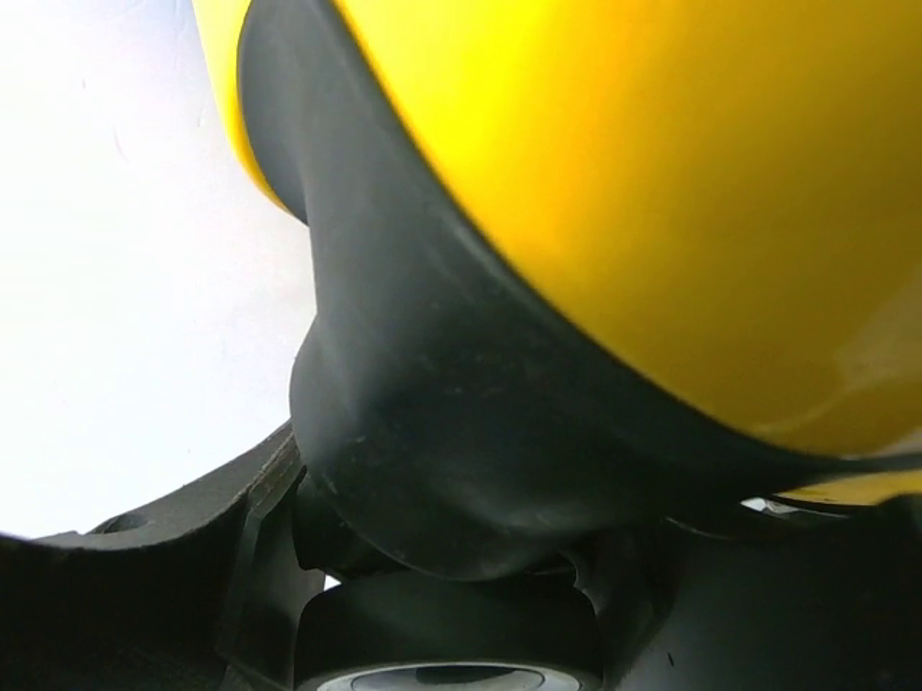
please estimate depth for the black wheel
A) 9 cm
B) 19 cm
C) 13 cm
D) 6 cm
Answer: A) 9 cm
